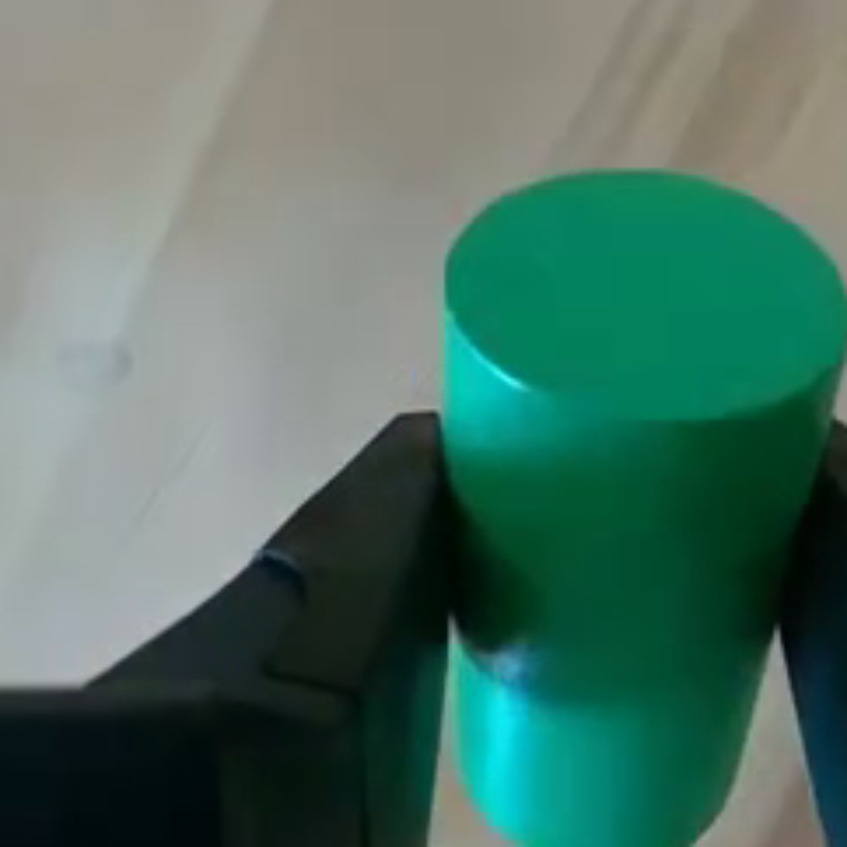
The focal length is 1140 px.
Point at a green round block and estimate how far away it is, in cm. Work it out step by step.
Pixel: (645, 299)
Endpoints: (464, 517), (793, 525)
Span in pixels = sqrt((793 - 464)^2 + (525 - 517)^2) = 329 px
Physical span ≈ 2.4 cm
Distance = focal length * physical span / span in pixels = 1140 * 2.4 / 329 = 8.3 cm
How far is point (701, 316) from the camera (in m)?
0.081
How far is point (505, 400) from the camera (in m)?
0.077
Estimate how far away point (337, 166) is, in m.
0.175
